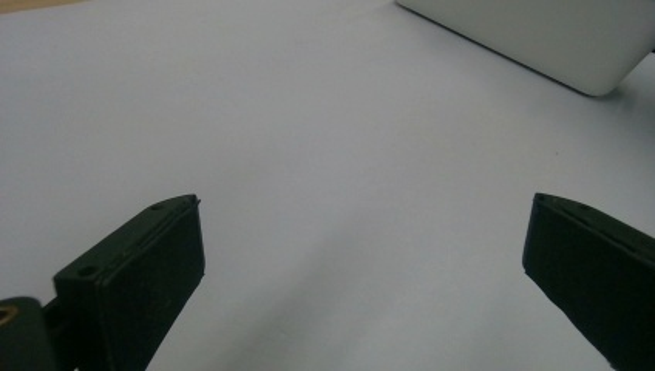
how far away is the point at (614, 132) from the camera in this shot
Use centimetres. Roughly is fine. Say it as you would aloud.
thirty centimetres
Which one's further back, the point at (453, 57) or the point at (366, 229)?
the point at (453, 57)
If I'm looking through this camera, how far away is the point at (159, 173), in centimetres? Roughly is fine. Say it as you would aloud.
nineteen centimetres
closest to cam between the point at (592, 28) and the point at (592, 294)?
the point at (592, 294)
